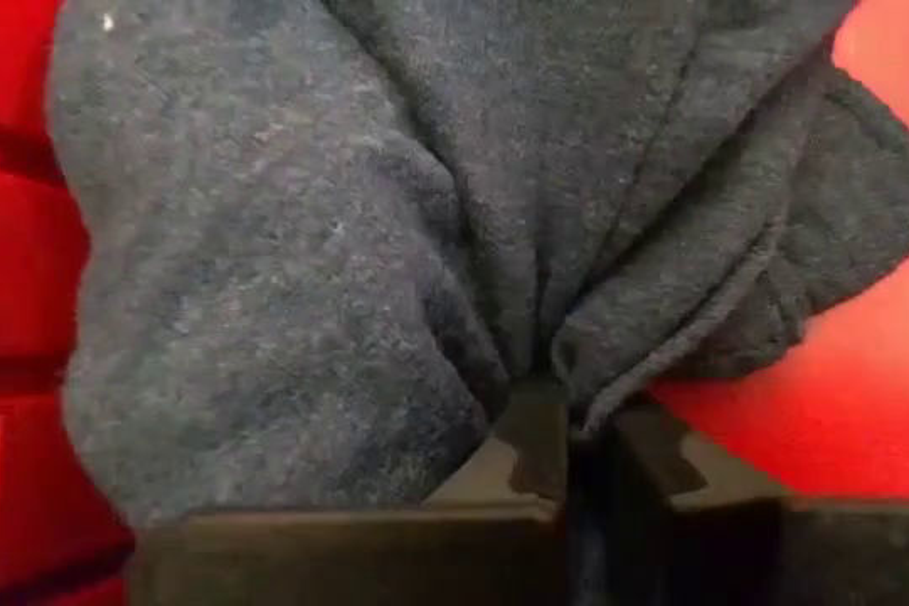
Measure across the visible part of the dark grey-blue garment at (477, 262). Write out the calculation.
Physical size ~ 15.2 cm
Opposite edges: (90, 262), (896, 262)
Size in the image = 896 - 90 = 806 px
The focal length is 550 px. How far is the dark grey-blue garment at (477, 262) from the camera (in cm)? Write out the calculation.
Depth = focal length * physical size / size in the image = 550 * 15.2 / 806 = 10.4 cm
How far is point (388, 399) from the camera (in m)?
0.087
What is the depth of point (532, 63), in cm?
10.7
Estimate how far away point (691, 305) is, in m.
0.102
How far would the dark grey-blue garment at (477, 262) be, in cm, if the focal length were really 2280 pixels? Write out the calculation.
Depth = focal length * physical size / size in the image = 2280 * 15.2 / 806 = 43.0 cm
